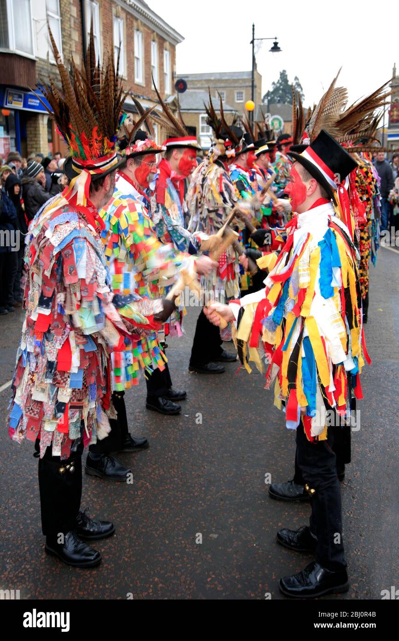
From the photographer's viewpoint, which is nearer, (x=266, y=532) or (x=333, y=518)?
(x=333, y=518)

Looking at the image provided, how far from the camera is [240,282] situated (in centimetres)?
646

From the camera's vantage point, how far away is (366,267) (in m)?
6.51

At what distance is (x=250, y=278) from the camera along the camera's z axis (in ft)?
22.4

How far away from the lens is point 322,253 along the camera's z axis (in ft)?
7.75

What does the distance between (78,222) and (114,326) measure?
1.63 feet

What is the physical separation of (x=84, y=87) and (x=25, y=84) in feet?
43.9

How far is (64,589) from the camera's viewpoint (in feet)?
8.30

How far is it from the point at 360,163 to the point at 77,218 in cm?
456

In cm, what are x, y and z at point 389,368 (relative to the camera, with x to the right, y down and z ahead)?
(195, 49, 546)

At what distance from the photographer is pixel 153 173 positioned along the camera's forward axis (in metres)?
4.22

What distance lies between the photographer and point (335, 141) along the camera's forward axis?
2.46 metres

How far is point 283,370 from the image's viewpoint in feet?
8.22

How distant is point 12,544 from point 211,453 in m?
1.45

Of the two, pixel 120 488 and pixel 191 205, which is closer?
pixel 120 488

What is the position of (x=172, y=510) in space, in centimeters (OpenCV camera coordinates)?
(-16, 112, 313)

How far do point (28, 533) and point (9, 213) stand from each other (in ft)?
18.6

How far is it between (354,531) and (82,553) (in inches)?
57.7

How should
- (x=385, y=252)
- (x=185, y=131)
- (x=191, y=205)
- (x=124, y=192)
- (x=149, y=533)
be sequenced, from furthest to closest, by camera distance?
1. (x=385, y=252)
2. (x=191, y=205)
3. (x=185, y=131)
4. (x=124, y=192)
5. (x=149, y=533)

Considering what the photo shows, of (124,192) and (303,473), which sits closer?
(303,473)

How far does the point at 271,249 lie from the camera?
6094 mm

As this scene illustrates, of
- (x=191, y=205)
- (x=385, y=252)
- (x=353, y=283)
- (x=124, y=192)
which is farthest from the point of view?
(x=385, y=252)
